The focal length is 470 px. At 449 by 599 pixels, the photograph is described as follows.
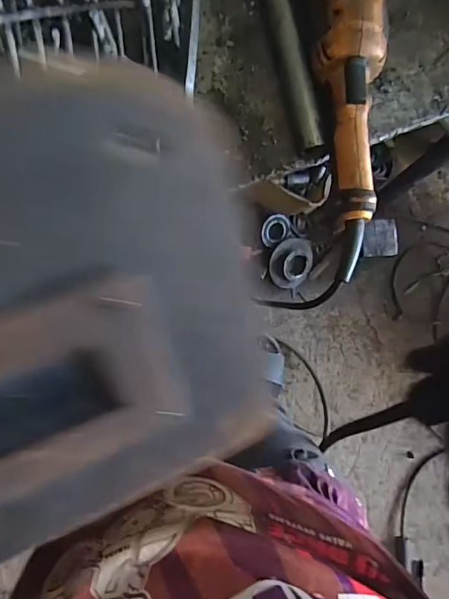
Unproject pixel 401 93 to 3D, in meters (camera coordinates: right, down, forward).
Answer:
(0.167, -0.194, 0.440)

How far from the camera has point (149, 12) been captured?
33.1cm

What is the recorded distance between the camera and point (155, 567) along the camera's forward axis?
258mm

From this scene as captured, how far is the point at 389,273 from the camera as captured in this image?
1.343 metres

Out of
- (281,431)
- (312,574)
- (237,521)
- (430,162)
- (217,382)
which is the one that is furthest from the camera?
(430,162)

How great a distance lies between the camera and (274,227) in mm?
1222

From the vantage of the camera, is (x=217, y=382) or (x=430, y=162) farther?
(x=430, y=162)

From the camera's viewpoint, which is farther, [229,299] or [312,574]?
[312,574]

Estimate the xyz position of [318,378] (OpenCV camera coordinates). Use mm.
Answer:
(258, 216, 1291)

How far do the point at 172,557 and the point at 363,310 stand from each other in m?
1.161

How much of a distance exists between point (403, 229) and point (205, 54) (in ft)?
3.541

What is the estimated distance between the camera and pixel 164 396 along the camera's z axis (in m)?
0.191

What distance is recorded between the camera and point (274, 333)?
1290mm

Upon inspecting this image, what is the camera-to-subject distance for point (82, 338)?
160 millimetres

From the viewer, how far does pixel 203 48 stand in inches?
16.88

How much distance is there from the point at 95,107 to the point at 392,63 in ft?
1.349

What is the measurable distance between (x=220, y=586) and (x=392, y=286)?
47.82 inches

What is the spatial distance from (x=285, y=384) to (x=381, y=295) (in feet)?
1.235

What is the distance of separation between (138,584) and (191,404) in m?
0.123

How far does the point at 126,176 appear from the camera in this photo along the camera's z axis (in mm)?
140

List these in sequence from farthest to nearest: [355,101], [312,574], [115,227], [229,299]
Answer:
[355,101], [312,574], [229,299], [115,227]

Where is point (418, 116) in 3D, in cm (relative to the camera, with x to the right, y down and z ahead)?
(18.2, -17.1, 43.7)

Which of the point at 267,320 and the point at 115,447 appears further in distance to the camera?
the point at 267,320
